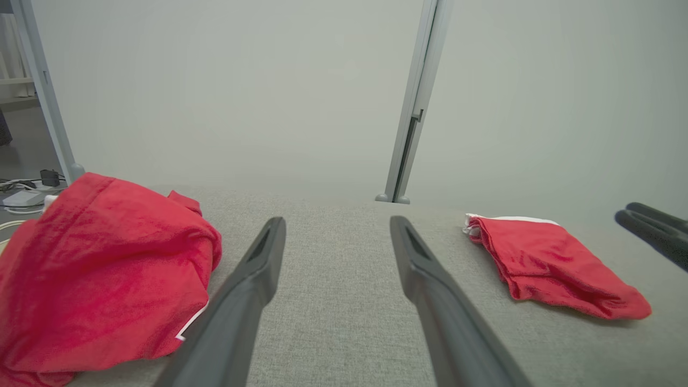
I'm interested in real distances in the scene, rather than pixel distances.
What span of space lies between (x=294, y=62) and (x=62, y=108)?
2.177ft

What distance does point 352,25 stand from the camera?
24.67 inches

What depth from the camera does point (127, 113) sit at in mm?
703

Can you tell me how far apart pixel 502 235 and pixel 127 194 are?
1.297 feet

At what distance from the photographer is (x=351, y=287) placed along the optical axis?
272 millimetres

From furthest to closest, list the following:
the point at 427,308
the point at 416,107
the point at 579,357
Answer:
the point at 416,107
the point at 579,357
the point at 427,308

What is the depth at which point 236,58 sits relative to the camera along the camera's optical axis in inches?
25.69

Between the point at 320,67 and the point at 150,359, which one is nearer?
the point at 150,359

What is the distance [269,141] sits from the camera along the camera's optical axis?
750mm

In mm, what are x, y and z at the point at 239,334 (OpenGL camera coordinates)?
(-26, -32, -64)

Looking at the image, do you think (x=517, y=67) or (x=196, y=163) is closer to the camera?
(x=517, y=67)

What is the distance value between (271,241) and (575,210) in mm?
1102

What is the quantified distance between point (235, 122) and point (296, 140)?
0.174m

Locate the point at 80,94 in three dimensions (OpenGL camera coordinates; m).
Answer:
(-0.713, 0.298, -0.674)

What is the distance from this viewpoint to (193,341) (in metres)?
0.057

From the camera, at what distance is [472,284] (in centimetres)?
29.6

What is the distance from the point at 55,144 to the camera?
28.44 inches

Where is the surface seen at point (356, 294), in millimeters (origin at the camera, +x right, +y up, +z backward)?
(12, -89, -264)

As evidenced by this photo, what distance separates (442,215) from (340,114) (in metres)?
0.414

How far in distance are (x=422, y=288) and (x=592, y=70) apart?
945 millimetres

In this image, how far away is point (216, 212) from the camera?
1.255 feet

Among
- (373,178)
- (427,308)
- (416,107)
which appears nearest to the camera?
(427,308)

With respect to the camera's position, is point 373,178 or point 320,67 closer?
point 320,67
